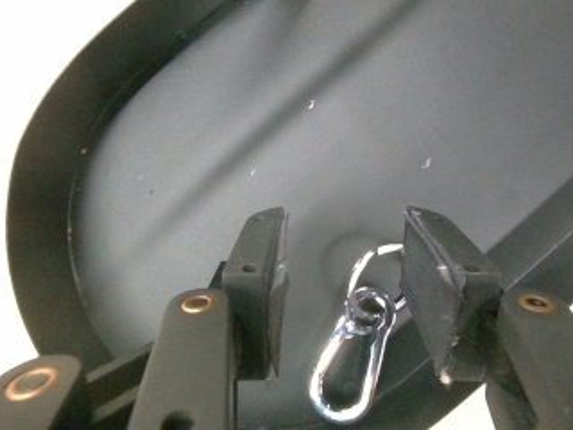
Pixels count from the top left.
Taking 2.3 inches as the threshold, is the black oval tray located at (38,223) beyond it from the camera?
Yes
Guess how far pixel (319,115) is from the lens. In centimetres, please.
It's about 14.3 centimetres away.
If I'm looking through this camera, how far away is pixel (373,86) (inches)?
The depth is 5.6 inches.
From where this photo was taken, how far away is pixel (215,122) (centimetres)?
I'd estimate 14.4 centimetres.
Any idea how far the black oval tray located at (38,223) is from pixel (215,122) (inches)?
I get 2.6 inches.
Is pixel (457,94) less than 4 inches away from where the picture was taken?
No
